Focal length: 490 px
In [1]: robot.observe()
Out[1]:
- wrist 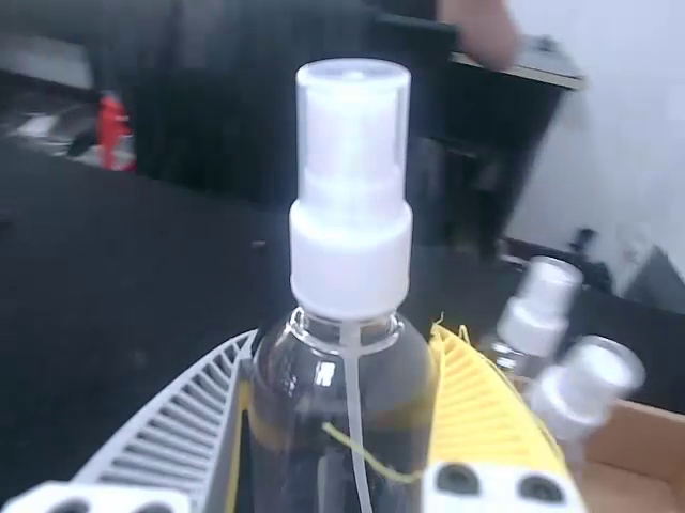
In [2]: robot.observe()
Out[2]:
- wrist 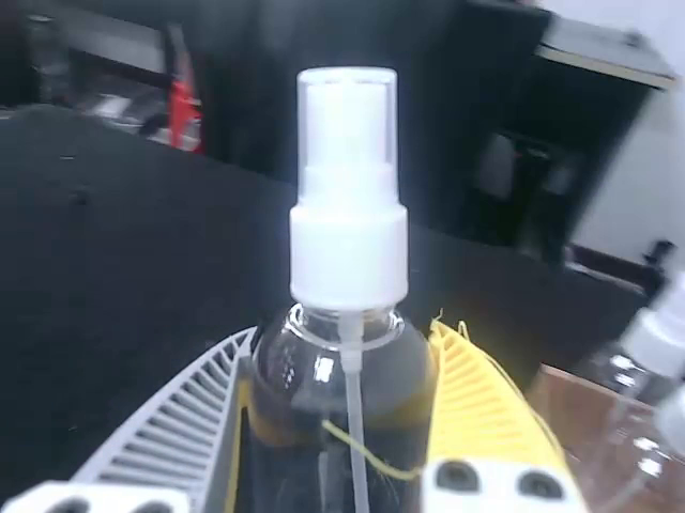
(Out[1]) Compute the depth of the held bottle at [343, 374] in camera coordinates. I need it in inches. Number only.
3.7
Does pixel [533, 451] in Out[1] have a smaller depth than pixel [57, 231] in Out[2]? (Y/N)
Y
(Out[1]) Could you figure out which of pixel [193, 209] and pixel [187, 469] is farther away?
pixel [193, 209]
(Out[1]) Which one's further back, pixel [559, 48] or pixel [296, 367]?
pixel [559, 48]
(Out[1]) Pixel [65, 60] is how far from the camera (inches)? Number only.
83.3
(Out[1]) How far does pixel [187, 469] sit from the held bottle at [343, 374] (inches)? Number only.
1.3
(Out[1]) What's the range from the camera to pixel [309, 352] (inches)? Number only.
3.8
